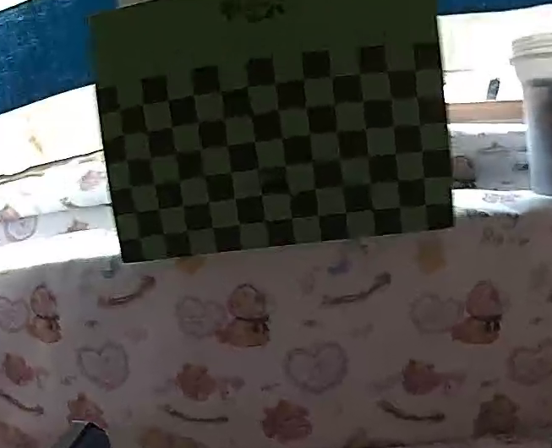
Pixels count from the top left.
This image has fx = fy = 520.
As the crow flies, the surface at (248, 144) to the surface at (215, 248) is 54 mm.
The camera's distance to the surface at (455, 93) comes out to 410 mm.
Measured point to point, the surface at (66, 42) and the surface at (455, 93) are 304 mm apart.
